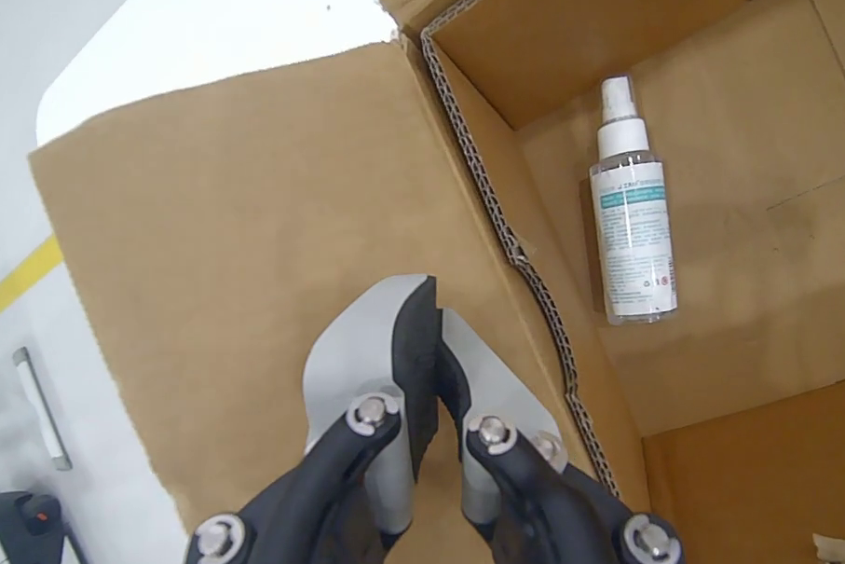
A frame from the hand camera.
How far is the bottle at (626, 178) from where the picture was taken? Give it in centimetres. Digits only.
24.2
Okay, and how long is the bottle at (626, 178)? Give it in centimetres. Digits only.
13.9
